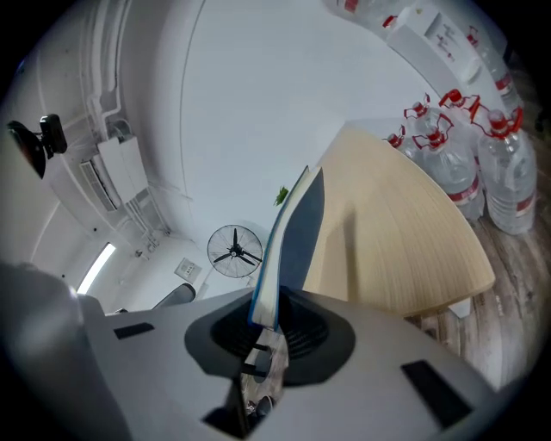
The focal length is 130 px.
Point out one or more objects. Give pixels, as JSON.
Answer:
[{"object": "notebook", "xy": [291, 225]}]

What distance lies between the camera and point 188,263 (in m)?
2.74

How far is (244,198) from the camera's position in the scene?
4.673ft

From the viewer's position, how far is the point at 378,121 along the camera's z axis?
56.5 centimetres

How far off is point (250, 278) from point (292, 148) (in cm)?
311.0

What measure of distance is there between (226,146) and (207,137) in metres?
0.23

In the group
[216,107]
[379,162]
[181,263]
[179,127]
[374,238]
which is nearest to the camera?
[374,238]

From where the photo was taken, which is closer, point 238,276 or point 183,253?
point 238,276

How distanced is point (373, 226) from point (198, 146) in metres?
1.52

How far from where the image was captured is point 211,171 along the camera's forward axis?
128.7 centimetres

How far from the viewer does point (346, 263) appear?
20.3 centimetres

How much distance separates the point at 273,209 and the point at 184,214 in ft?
5.99

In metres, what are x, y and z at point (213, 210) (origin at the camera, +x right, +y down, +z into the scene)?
(-0.878, -0.185, 1.771)

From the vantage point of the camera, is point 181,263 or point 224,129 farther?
point 181,263

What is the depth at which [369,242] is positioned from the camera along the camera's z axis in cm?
17.6

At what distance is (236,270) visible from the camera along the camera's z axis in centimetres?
173.5

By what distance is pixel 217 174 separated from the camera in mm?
1286

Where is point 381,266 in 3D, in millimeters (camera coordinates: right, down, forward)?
(138, 56, 137)
